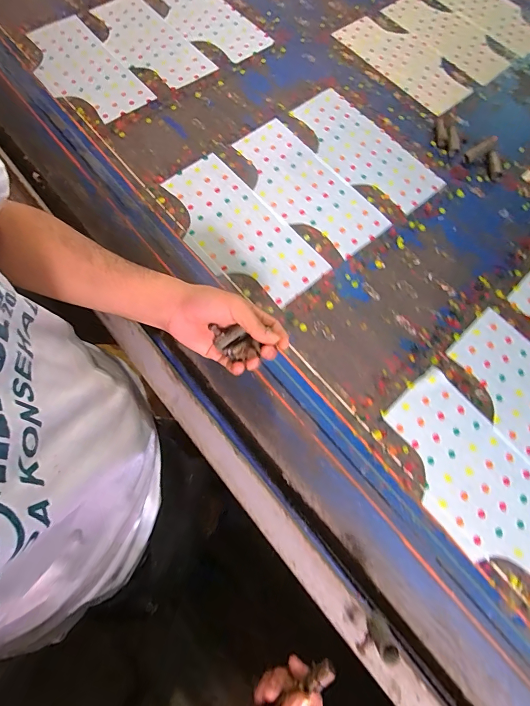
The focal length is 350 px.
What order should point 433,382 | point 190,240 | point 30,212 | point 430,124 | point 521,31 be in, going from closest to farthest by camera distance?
1. point 30,212
2. point 433,382
3. point 190,240
4. point 430,124
5. point 521,31

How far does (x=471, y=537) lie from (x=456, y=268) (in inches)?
15.38

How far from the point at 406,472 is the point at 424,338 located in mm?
196

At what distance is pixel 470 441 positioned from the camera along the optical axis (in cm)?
48.6

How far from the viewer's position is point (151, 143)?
0.61m

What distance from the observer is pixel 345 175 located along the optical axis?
0.60m

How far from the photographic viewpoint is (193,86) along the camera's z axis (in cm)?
64.8

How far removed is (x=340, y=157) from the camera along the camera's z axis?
60.7 cm

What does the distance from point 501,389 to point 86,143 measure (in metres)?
0.80

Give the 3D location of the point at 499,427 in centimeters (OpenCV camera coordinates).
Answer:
(33.3, 9.9, 49.2)

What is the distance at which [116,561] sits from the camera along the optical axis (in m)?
0.47

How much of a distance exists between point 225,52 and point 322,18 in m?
0.25

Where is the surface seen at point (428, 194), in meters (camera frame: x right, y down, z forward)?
(0.299, -0.295, 0.589)

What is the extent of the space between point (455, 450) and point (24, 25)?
113.5 centimetres

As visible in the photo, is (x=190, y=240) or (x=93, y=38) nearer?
(x=190, y=240)

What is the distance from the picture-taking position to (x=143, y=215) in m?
0.57

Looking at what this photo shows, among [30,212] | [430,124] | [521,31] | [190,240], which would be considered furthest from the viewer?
[521,31]

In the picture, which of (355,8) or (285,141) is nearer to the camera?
(285,141)

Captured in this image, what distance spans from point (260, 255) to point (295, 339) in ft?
0.51

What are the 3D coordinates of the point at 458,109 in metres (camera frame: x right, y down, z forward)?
(0.396, -0.502, 0.638)

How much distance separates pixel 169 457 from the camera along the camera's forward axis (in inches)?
22.80

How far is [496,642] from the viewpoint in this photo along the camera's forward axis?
1.418 ft
